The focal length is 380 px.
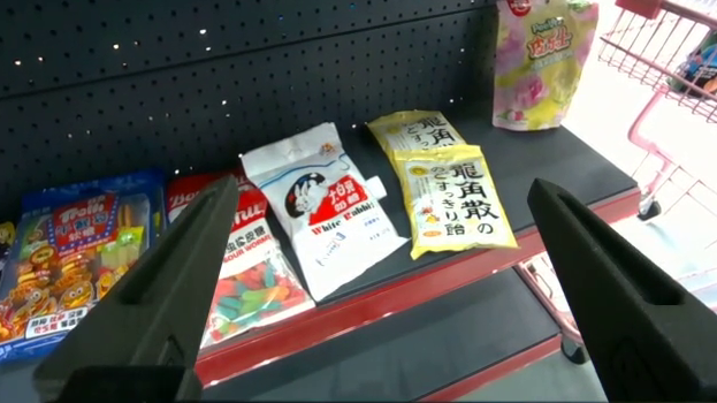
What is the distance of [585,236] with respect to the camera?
10.0 cm

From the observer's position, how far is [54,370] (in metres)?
0.06

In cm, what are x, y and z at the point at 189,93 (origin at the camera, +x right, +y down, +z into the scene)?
(-22.8, -14.4, 50.8)

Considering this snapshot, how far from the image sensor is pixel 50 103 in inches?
17.84

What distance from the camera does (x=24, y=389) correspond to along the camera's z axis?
367 mm

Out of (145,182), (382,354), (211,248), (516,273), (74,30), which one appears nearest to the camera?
(211,248)

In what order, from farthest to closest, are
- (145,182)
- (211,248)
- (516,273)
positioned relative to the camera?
1. (516,273)
2. (145,182)
3. (211,248)

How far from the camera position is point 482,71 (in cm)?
67.7

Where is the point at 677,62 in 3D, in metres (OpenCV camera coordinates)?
(0.477, -0.208, 0.568)

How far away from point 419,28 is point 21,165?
0.58m

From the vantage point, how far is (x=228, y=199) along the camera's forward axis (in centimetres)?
11.8

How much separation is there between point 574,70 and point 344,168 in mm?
427

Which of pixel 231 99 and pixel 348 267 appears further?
pixel 231 99

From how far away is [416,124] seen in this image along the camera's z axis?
635 mm

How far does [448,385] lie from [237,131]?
0.63 m

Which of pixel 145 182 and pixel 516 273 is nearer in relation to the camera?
pixel 145 182

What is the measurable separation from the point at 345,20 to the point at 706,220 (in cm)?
143.0

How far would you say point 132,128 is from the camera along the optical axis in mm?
510

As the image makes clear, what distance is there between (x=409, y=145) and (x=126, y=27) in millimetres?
400

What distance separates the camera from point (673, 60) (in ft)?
1.87

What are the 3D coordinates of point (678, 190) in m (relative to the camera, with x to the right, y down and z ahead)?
(0.930, -0.032, 1.095)

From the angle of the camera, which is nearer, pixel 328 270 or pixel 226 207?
pixel 226 207

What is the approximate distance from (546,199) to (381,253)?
35.4cm
